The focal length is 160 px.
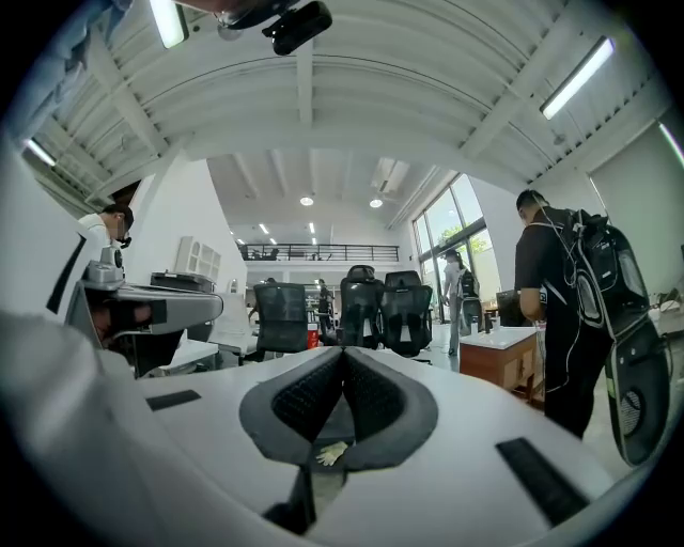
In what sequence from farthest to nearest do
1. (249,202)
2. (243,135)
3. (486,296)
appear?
(249,202)
(486,296)
(243,135)

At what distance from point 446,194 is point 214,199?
20.247ft

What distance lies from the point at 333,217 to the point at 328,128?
16.456 ft

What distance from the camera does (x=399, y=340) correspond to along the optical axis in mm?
1403

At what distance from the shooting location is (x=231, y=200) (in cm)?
533.4

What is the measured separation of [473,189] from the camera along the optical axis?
2991 millimetres

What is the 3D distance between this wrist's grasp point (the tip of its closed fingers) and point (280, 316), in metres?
1.39

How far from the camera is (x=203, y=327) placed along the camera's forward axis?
47.47 inches

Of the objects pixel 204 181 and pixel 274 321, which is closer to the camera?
pixel 274 321

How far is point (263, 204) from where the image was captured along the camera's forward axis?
5.67 metres

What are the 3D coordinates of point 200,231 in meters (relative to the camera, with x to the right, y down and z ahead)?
(-2.727, -0.681, 2.429)

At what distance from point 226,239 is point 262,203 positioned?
287.0cm

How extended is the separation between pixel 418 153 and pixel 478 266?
3364mm

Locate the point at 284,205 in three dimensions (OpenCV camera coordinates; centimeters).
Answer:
(-230.0, -238.5, 582.8)

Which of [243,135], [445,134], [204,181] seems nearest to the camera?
[243,135]

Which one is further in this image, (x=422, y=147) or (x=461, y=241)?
(x=461, y=241)

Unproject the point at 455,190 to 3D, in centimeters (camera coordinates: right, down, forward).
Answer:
(318.8, -218.8, 382.8)

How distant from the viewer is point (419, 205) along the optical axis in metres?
5.10

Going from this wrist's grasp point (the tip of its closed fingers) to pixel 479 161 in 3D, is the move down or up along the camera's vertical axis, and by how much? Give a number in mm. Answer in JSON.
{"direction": "up", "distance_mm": 1435}

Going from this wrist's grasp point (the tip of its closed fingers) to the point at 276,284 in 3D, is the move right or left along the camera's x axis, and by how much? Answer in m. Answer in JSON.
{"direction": "left", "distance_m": 0.557}

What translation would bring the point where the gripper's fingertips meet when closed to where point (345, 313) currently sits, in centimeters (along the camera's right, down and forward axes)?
(2.0, 35.0, 126.1)

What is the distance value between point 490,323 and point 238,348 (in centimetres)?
213.4

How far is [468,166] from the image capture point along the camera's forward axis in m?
1.52

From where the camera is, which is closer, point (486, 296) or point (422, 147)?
point (422, 147)

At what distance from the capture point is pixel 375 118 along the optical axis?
1290 millimetres

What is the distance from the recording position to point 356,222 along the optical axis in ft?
20.95

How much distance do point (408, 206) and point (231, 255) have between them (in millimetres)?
5828
